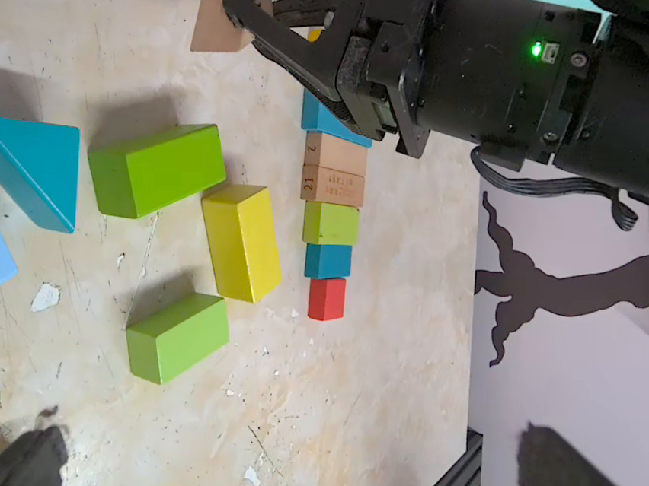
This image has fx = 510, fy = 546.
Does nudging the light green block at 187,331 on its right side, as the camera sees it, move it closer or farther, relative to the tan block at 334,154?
farther

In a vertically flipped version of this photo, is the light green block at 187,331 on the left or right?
left

